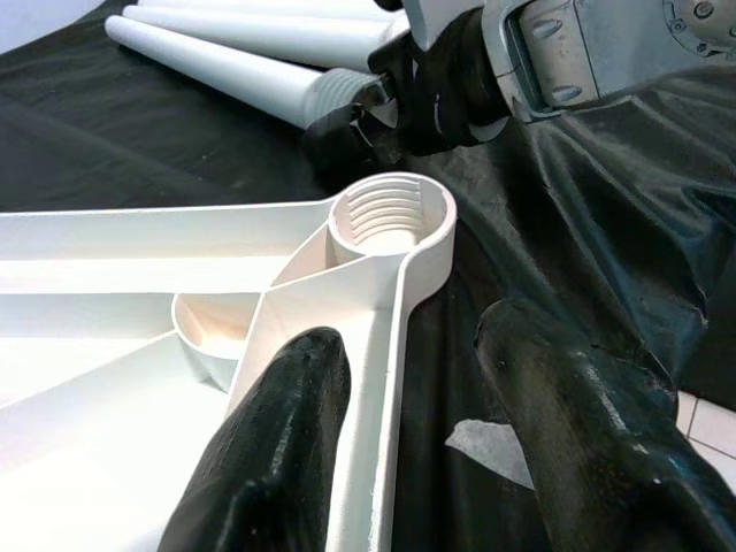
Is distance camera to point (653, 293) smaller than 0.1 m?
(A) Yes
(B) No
B

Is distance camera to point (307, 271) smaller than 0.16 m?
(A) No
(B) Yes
A

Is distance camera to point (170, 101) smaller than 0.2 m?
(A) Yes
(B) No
B

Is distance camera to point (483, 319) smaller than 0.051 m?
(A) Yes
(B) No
B

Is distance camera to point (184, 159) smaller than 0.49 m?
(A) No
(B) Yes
B

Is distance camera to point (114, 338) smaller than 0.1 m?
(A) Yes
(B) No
B

